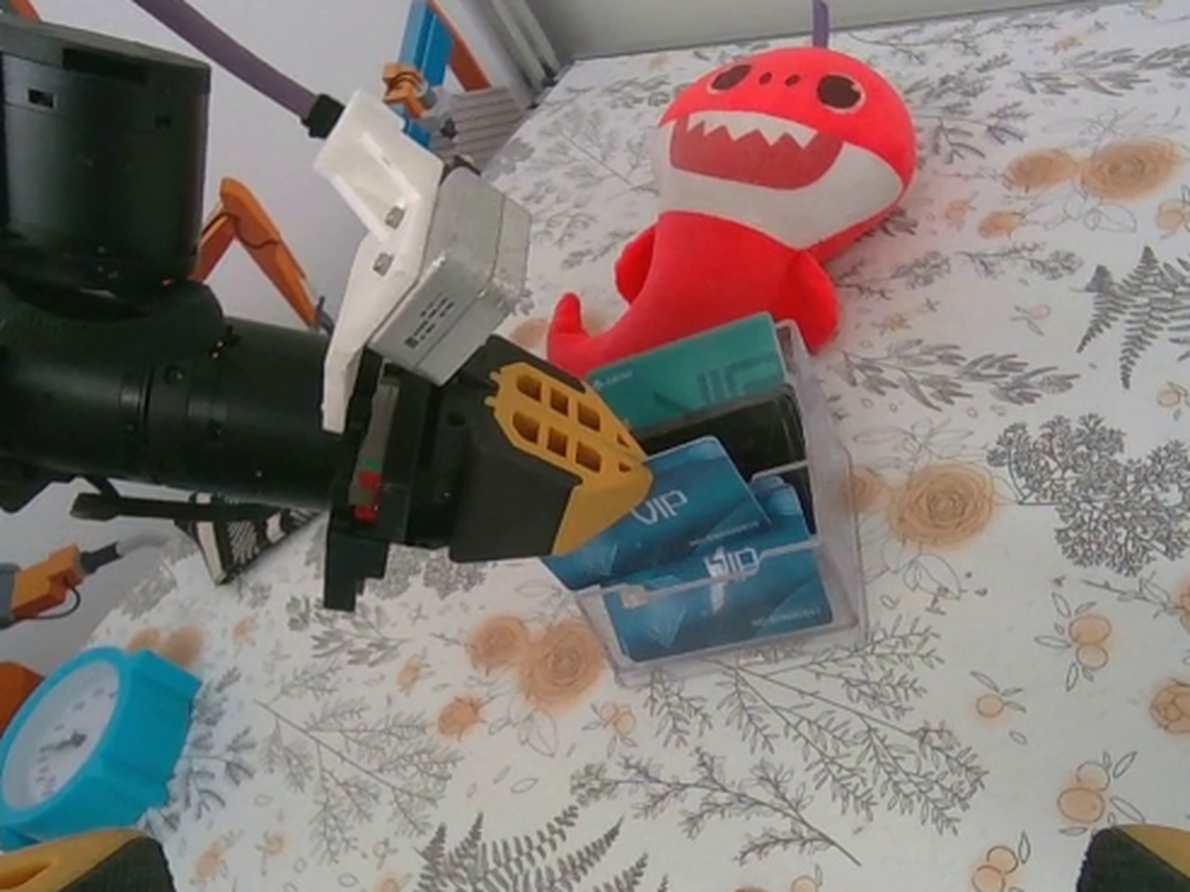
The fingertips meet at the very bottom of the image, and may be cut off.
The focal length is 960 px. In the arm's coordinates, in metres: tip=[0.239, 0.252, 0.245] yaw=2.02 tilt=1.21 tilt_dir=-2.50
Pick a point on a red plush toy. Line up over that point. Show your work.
Red plush toy: pixel (775, 155)
Going straight down, the gripper lands: below the image
Gap right in the image ≈ 0.004 m
Gap up in the image ≈ 0.375 m
Image right, in the arm's axes = (cos(yaw), sin(yaw)) = (cos(2.02), sin(2.02)) = (-0.434, 0.901)
Image up, in the arm's axes = (-sin(yaw), cos(yaw)) = (-0.901, -0.434)
Move = gap right × image right + gap up × image up = 0.004 × (-0.434, 0.901) + 0.375 × (-0.901, -0.434) = (-0.340, -0.159) m
New position = tip + move = (0.239, 0.252) + (-0.340, -0.159) = (-0.101, 0.093) m
Distance to move = √((-0.340)² + (-0.159)²) = 0.375 m
Lined up to begin with (within 0.02 m)? 0.375 ≥ 0.02, so no
